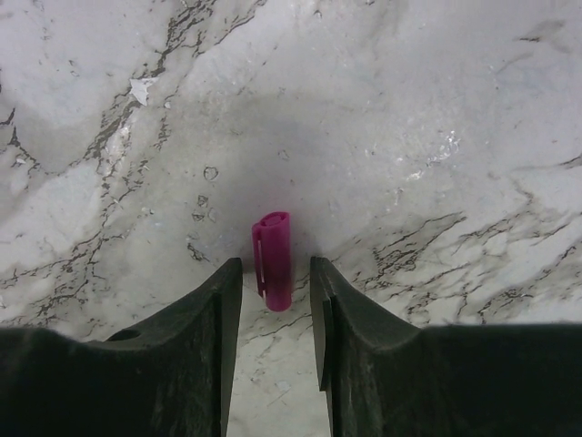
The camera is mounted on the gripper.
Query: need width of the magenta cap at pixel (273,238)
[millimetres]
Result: approximately 15 millimetres
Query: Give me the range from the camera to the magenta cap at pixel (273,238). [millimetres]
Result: approximately 139 millimetres
